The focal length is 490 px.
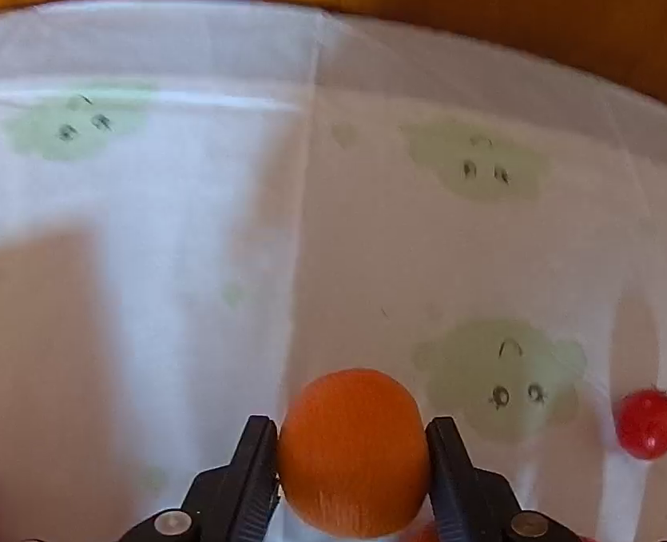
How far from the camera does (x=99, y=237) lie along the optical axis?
0.15m

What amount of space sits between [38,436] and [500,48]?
28.5 centimetres

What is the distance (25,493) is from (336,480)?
9.0 cm

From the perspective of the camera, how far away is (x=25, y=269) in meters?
0.14

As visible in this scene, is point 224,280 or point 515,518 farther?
point 224,280

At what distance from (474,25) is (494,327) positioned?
195 millimetres

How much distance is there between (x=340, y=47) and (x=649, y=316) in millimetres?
185

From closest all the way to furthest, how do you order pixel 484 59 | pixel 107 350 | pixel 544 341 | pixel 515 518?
pixel 515 518, pixel 107 350, pixel 544 341, pixel 484 59

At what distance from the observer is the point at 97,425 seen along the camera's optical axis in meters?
0.12

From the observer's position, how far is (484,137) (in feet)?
0.67

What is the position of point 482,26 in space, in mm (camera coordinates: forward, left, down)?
(259, -87, -148)

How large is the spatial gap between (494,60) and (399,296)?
15.9cm

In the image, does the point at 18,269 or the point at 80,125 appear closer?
the point at 18,269

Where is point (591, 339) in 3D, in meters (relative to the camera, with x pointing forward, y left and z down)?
(0.166, -0.098, 0.025)

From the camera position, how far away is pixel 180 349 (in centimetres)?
13.8

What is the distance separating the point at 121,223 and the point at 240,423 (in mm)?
77

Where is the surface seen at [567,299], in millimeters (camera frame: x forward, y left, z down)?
(172, -89, 10)

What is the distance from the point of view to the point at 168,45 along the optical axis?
7.90 inches

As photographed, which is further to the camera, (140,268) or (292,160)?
(292,160)

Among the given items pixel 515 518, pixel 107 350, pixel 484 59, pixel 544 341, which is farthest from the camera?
pixel 484 59

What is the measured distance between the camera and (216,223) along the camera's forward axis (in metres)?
0.16

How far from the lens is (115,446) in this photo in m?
0.12

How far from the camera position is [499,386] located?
152mm
